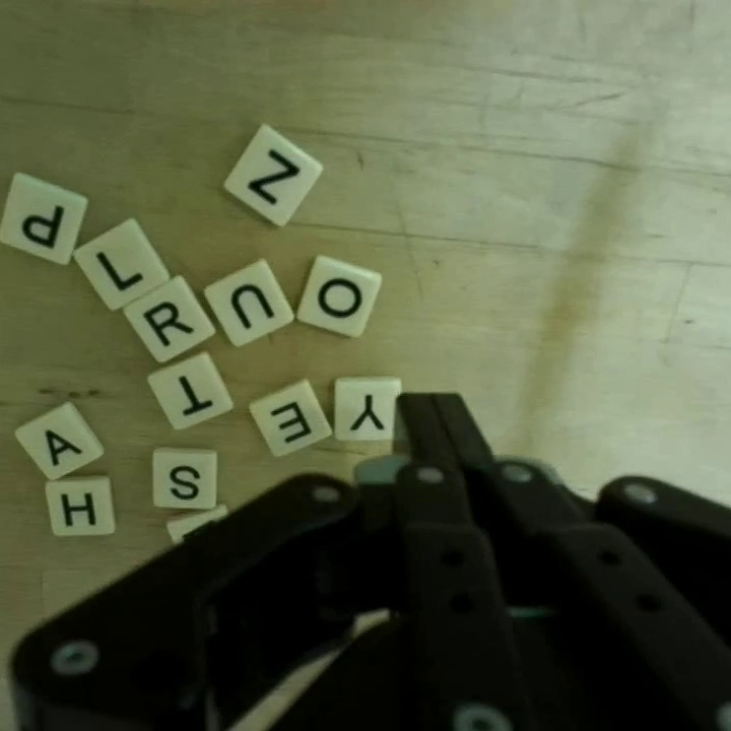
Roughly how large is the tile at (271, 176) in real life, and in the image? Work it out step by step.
Physical size ~ 1.9 cm
Edges: (251, 207), (294, 144)
Apparent size = sqrt((294 - 251)**2 + (207 - 144)**2) = 76 px
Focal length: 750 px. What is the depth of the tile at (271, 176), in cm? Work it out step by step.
Depth = focal length * physical size / apparent size = 750 * 1.9 / 76 = 18.8 cm
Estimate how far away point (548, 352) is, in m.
0.211
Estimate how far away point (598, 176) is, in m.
0.193
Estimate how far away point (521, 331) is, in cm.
20.9
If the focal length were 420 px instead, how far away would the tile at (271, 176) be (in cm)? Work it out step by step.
Depth = focal length * physical size / apparent size = 420 * 1.9 / 76 = 10.5 cm
